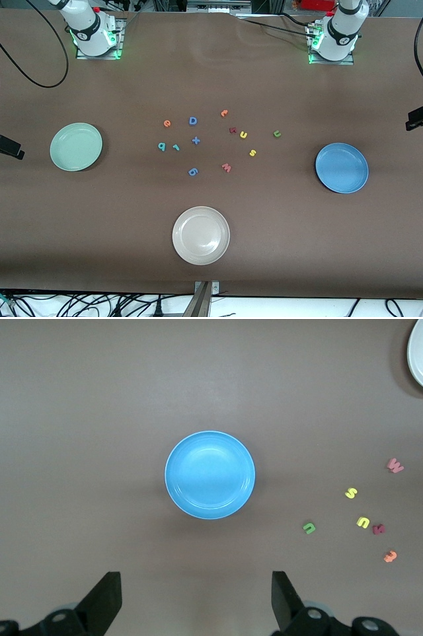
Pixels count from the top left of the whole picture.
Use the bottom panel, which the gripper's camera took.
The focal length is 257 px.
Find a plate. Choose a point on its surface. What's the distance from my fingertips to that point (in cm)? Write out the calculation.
Where the fingertips would meet: pixel (197, 576), depth ≈ 16.4 cm
Plate: pixel (210, 475), depth ≈ 57.9 cm
Ahead = object depth - fingertip depth = 57.9 - 16.4 = 41.5 cm
Right of the fingertips ≈ 0.4 cm
Down from the fingertips ≈ -7.4 cm
Distance = sqrt(ahead^2 + right^2 + down^2) = sqrt(41.5^2 + 0.4^2 + (-7.4)^2) = 42.2 cm
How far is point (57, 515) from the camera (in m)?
0.595
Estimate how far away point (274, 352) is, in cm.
53.6
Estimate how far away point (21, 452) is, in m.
0.566
